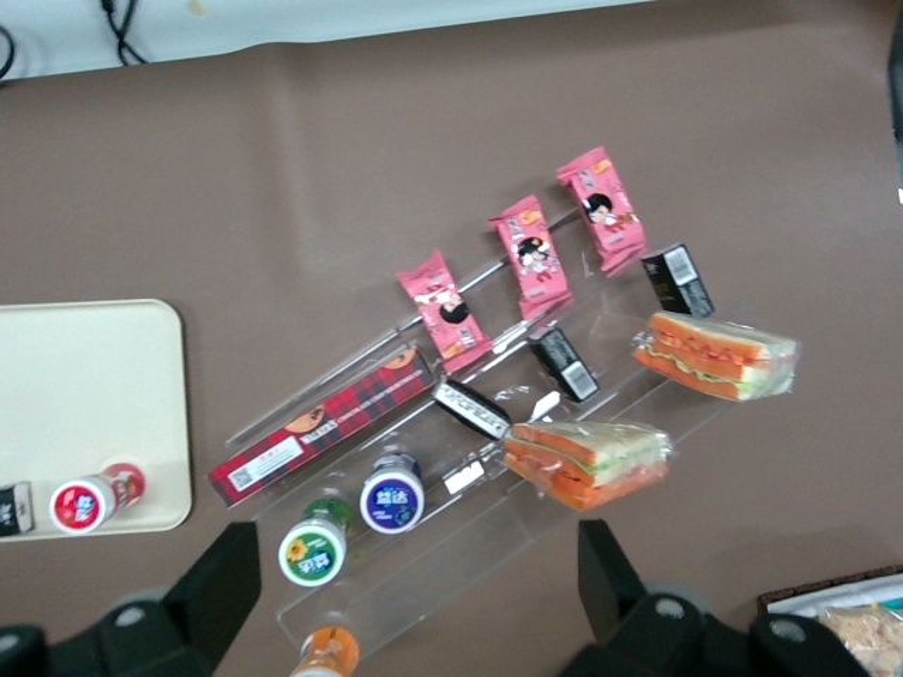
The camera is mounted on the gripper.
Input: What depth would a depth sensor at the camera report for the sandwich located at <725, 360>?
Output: 411 mm.
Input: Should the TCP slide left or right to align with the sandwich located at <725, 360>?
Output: Right.
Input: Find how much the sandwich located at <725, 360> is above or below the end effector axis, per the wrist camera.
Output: 4 mm up.
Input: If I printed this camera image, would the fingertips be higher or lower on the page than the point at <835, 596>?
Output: Higher.
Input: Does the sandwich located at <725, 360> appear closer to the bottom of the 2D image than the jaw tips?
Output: No.
